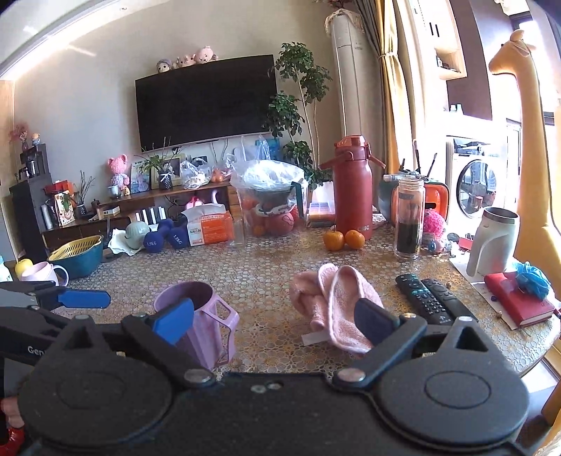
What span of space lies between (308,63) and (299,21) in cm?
54.3

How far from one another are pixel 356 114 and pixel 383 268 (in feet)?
4.998

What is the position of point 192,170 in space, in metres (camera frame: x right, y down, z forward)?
(-0.596, -0.493, 1.748)

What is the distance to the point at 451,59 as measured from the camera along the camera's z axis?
157.0 centimetres

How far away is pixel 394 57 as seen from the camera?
1.277 meters

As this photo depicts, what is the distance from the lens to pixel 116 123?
1.857m

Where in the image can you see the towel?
[333,305]

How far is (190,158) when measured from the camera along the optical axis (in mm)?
2038

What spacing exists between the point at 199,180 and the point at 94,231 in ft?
3.477

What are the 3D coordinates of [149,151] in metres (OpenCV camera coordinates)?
(-1.078, -0.746, 1.943)

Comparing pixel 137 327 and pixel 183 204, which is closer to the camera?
pixel 137 327

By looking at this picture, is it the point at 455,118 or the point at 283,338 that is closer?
the point at 283,338

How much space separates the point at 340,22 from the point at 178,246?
190.8 cm

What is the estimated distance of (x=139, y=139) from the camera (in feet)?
6.217

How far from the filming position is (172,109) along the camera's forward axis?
183.3 centimetres

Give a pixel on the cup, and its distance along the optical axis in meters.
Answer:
(202, 324), 0.270 meters

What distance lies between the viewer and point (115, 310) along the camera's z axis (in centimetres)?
43.8

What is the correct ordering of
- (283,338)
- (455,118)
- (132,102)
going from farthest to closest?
(132,102)
(455,118)
(283,338)

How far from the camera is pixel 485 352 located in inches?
2.18
